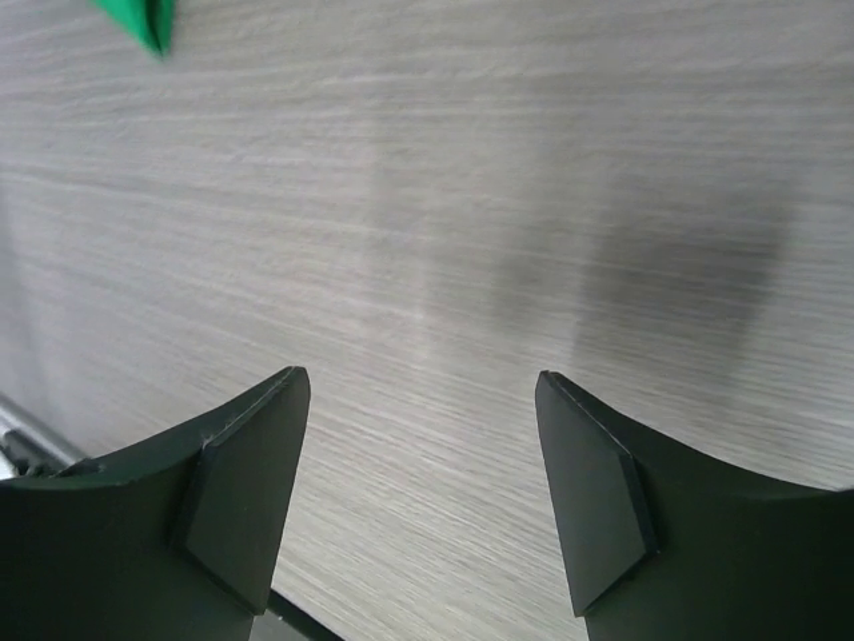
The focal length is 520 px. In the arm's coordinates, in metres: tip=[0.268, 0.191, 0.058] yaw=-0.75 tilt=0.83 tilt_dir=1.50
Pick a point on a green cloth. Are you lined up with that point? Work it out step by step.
Green cloth: pixel (138, 23)
Spot straight below the gripper: (491, 344)
Gap right in the image ≈ -0.182 m
Gap up in the image ≈ 0.125 m
Image right, in the arm's axes = (cos(yaw), sin(yaw)) = (cos(-0.75), sin(-0.75)) = (0.732, -0.682)
Image up, in the arm's axes = (-sin(yaw), cos(yaw)) = (0.682, 0.732)
Move = gap right * image right + gap up * image up = -0.182 * (0.732, -0.682) + 0.125 * (0.682, 0.732) = (-0.048, 0.216) m
New position = tip + move = (0.268, 0.191) + (-0.048, 0.216) = (0.220, 0.407) m
Distance to move = sqrt((-0.048)^2 + 0.216^2) = 0.221 m
Lined up (within 0.02 m)? 0.221 >= 0.02, so no
